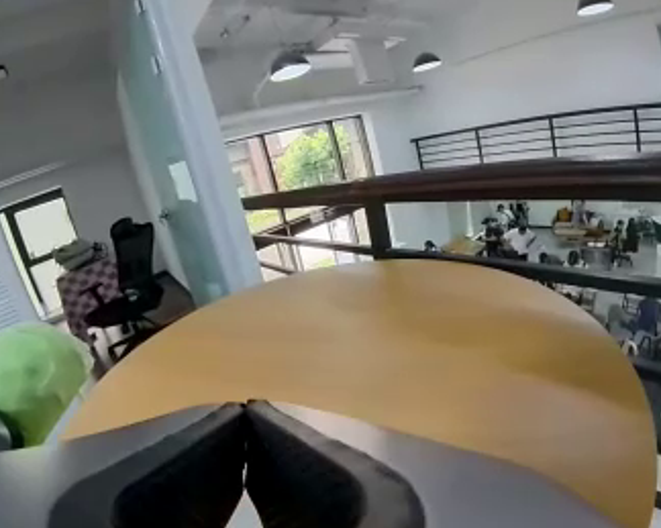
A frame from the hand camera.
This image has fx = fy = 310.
camera to the point at (274, 15) distance pls
Answer in a sentence.

The z-distance from the camera to the point at (274, 15) is 3.70 metres.

Checking: how far is the point at (284, 139) from my camera right now? Answer in a sentence.

The distance between the lens and the point at (284, 139) is 5.32 metres.

From where this photo was taken, how far away is the point at (451, 400)? Answer in a sentence.

The depth at the point at (451, 400) is 0.41 metres.

How far is the point at (441, 125) from me, looking through this camera? Answer in a sentence.

Seen from the camera, the point at (441, 125) lies at a depth of 6.57 metres.

I need to know which of the point at (7, 221) and the point at (474, 66) is farther from the camera. Answer in a sentence.

Between the point at (7, 221) and the point at (474, 66), the more distant from the lens is the point at (474, 66).

Compute the depth of the point at (353, 96) in camera coordinates. Answer in a sentence.

From the viewpoint of this photo, the point at (353, 96) is 5.67 metres away.

